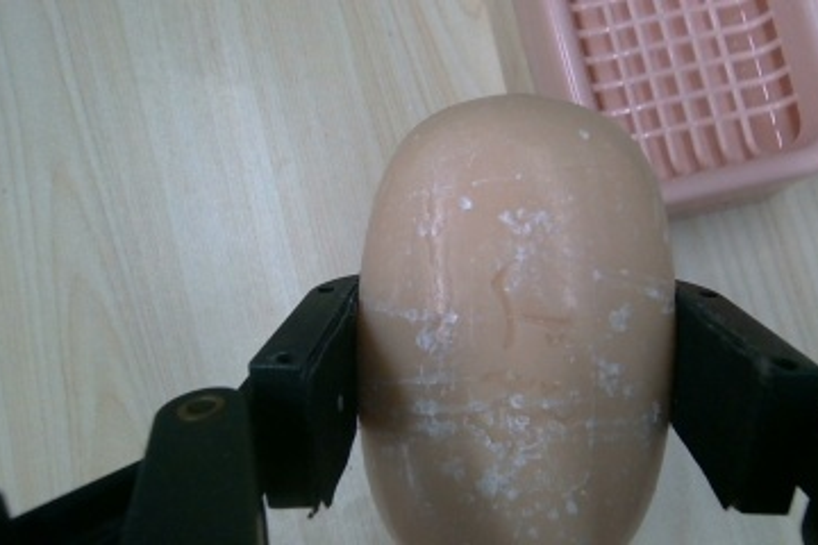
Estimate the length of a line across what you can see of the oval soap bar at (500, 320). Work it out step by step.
Physical size ≈ 5.2 cm
Opposite edges: (360, 320), (673, 320)
Size in pixels = 673 - 360 = 313 px
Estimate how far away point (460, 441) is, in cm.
7.2
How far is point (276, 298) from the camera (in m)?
0.178
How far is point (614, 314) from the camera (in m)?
0.074
